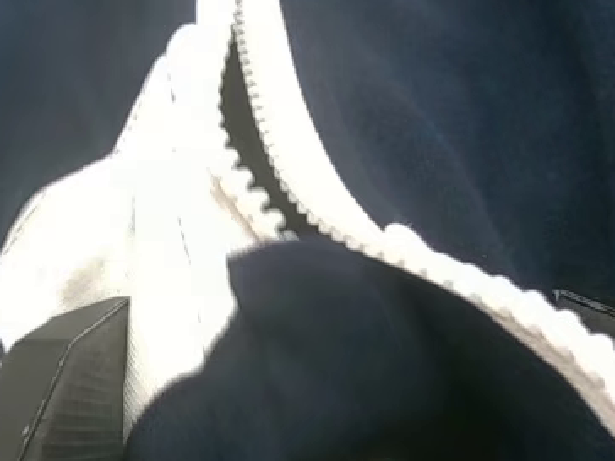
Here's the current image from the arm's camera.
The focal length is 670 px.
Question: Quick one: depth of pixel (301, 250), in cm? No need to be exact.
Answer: Roughly 9 centimetres from the viewpoint.

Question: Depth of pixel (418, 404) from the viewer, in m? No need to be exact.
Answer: The camera is 0.09 metres from pixel (418, 404).

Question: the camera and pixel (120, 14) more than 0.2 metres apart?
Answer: No

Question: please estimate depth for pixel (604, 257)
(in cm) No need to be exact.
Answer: Estimated at 10 centimetres.

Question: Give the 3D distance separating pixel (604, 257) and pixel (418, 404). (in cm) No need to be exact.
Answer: Best guess: 4 centimetres.

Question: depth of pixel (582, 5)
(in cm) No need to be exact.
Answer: That's 11 centimetres.

